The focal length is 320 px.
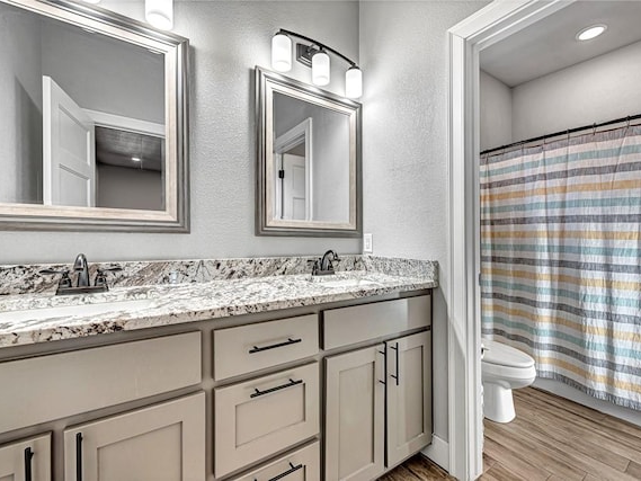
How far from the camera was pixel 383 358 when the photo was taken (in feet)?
4.45

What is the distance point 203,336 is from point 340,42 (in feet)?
6.30

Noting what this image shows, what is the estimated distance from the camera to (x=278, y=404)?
1.06 meters

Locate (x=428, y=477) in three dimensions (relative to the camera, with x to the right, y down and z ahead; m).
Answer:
(0.50, 1.10, 1.48)

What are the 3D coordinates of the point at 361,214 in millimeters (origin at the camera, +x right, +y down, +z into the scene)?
(255, -164, 2013)

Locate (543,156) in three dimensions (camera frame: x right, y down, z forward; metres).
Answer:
(1.55, -0.59, 2.25)

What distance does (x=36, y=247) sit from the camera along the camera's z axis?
3.72 feet

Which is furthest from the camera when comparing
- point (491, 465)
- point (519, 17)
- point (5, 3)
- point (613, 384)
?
point (613, 384)

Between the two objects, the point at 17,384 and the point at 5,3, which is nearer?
the point at 17,384

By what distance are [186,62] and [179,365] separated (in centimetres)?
130

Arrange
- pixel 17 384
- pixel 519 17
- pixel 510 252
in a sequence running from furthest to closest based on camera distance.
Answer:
1. pixel 510 252
2. pixel 519 17
3. pixel 17 384

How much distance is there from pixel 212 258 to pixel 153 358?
2.31 ft

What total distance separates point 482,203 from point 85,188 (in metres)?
2.66

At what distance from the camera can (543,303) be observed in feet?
7.41

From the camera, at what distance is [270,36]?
1.70m

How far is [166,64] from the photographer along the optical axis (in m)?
1.39

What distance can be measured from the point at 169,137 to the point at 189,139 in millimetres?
85

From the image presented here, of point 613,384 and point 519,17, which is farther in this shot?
point 613,384

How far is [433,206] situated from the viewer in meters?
1.59

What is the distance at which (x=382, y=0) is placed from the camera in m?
1.88

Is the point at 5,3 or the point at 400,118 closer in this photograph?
the point at 5,3

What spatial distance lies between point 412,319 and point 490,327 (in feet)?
4.87

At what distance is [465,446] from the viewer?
4.76 feet
